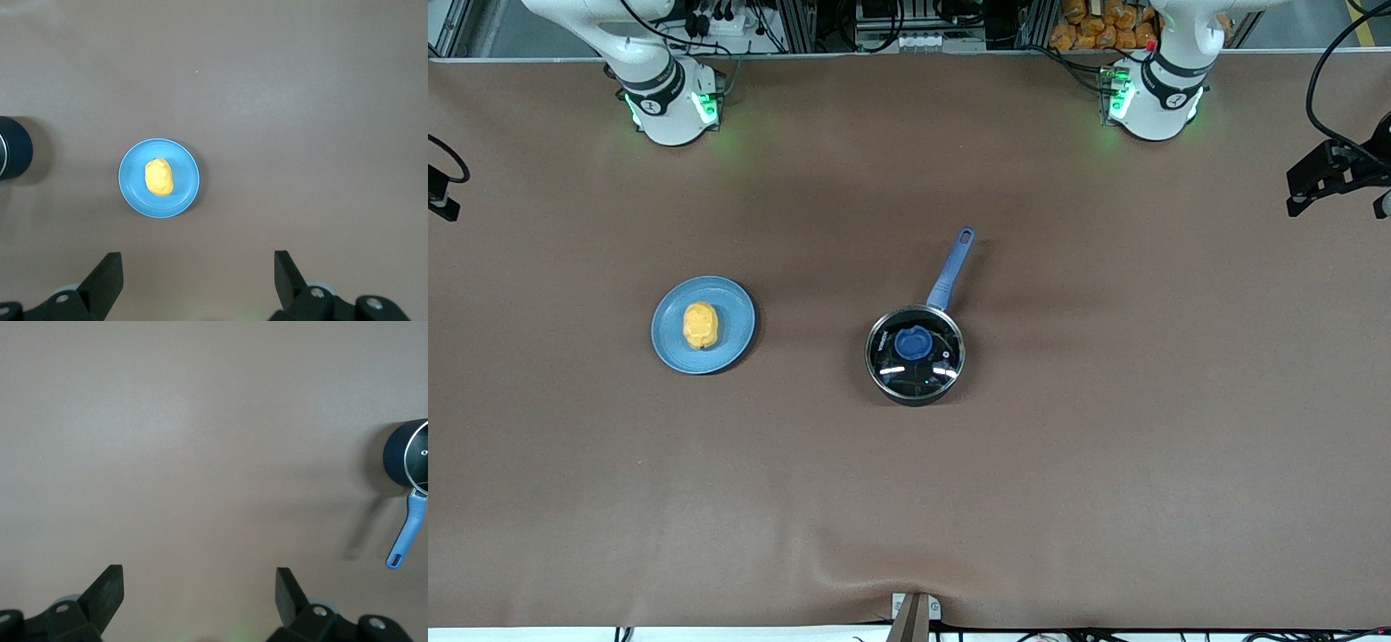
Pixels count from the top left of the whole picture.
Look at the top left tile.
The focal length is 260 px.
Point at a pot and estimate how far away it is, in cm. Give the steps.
Position in the image: (14, 149)
Edges: (16, 122), (16, 176)
Size in the image = 176 - 122 = 54 px
Actual size ~ 13.3 cm
Depth = focal length * actual size / size in the image = 260 * 13.3 / 54 = 64.0 cm
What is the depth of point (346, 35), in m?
0.59
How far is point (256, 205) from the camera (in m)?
0.65
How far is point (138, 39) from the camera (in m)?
0.61
